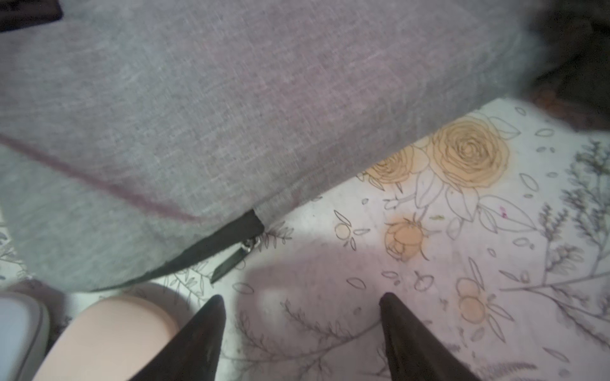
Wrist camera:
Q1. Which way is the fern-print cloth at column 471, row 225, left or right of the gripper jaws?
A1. right

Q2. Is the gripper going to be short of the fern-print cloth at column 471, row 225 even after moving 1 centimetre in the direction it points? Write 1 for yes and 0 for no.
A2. 1

